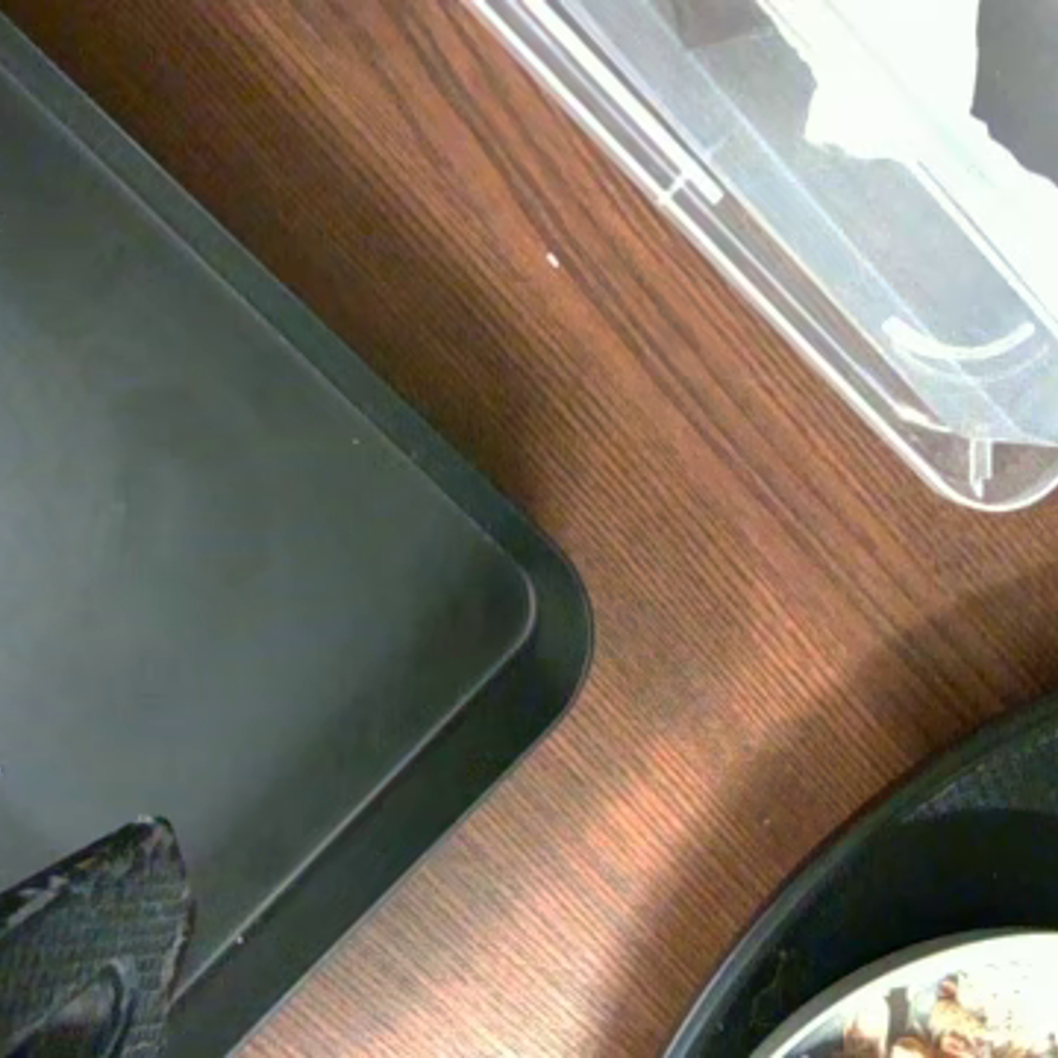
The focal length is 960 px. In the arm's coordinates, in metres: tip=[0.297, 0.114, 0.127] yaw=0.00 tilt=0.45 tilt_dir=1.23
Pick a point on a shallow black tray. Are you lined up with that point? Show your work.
Shallow black tray: at (10, 468)
Where the gripper would land: (564, 652)
Error right in the picture ≈ -0.122 m
Error up in the picture ≈ 0.042 m
Picture right, in the arm's axes = (cos(yaw), sin(yaw)) = (cos(0.00), sin(0.00)) = (1.000, 0.000)
Picture up, in the arm's axes = (-sin(yaw), cos(yaw)) = (0.000, 1.000)
Move = error right × picture right + error up × picture up = -0.122 × (1.000, 0.000) + 0.042 × (0.000, 1.000) = (-0.122, 0.042) m
New position = tip + move = (0.297, 0.114) + (-0.122, 0.042) = (0.175, 0.156) m
Distance to move = √((-0.122)² + 0.042²) = 0.129 m
Lined up (within 0.02 m)? 0.129 ≥ 0.02, so no
